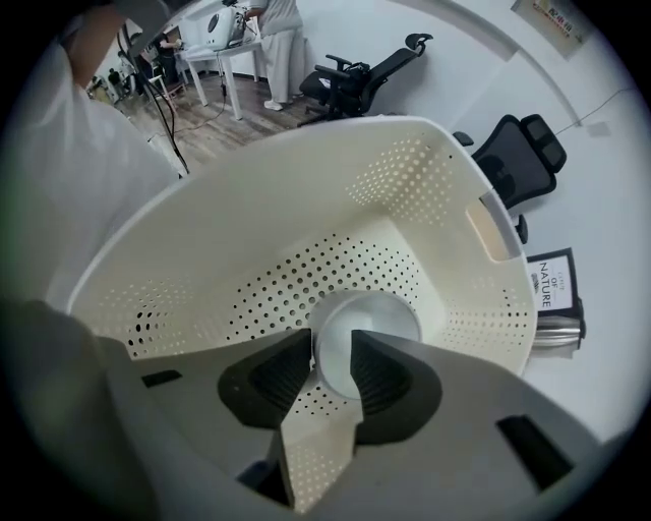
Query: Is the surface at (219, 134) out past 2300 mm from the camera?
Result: No
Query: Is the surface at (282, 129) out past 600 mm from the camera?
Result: Yes
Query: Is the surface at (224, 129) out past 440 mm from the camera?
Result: Yes
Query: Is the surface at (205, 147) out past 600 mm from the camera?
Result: Yes
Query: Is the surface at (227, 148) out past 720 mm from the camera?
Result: Yes
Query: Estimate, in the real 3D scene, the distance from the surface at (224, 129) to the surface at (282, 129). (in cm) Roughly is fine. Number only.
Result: 60
